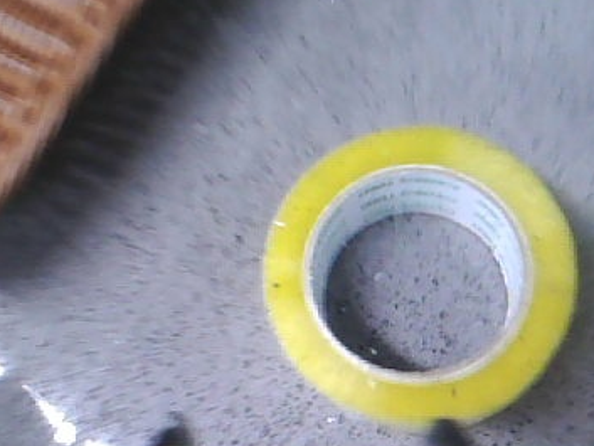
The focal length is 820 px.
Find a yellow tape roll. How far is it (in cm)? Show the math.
Pixel: (423, 170)
Opposite edges: (265, 275), (576, 275)
Apparent size = 576 - 265 = 311 px
True size ~ 11.1 cm
Distance = focal length * true size / apparent size = 820 * 11.1 / 311 = 29.3 cm
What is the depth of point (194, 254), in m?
0.360
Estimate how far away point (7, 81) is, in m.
0.379
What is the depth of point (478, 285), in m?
0.342
